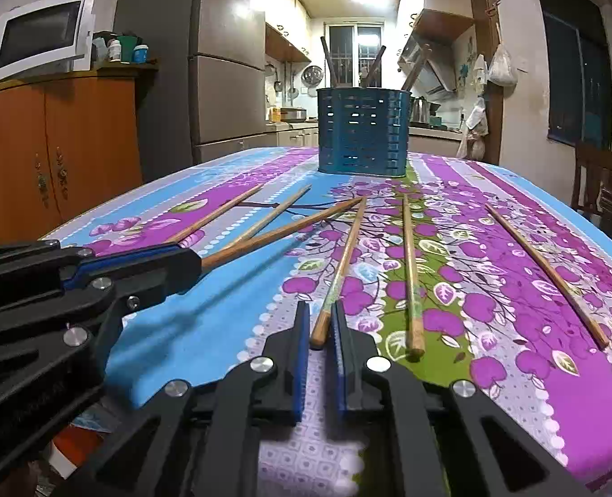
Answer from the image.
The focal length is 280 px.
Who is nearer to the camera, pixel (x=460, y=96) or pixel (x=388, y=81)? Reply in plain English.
Between pixel (x=460, y=96) and pixel (x=388, y=81), the one that comes first in depth is pixel (x=460, y=96).

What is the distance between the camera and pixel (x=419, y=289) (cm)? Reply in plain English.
Pixel (x=419, y=289) has a depth from the camera of 14.2 cm.

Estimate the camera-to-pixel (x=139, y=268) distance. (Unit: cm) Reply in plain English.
Relative to the camera, pixel (x=139, y=268) sits at a depth of 9.1 cm.

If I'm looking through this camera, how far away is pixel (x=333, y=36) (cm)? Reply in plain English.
Along the camera's viewing axis, pixel (x=333, y=36) is 288.7 cm out.

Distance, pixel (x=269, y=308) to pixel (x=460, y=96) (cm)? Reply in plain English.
The vector from pixel (x=269, y=308) to pixel (x=460, y=96) has a length of 236.7 cm.

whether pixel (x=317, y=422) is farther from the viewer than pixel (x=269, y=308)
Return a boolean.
false

